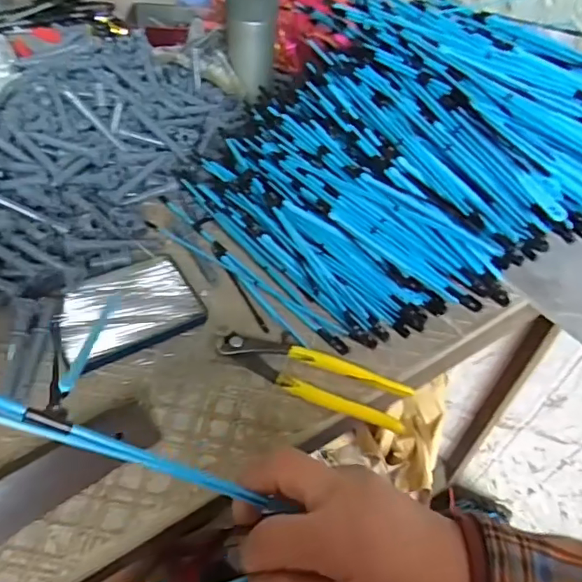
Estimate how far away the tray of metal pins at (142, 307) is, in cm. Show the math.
Edges: (62, 351), (199, 295)
Physical size parallel to the image plane ≈ 13.6 cm
Size in pixels = √((199 − 62)² + (351 − 295)²) = 148 px
Focal length ≈ 520 px
Depth = focal length × physical size / size in pixels = 520 × 13.6 / 148 = 47.8 cm
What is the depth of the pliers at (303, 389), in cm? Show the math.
Edges: (228, 333), (407, 396)
Physical size parallel to the image plane ≈ 15.9 cm
Size in pixels = √((407 − 228)² + (396 − 333)²) = 190 px
Depth = focal length × physical size / size in pixels = 520 × 15.9 / 190 = 43.5 cm
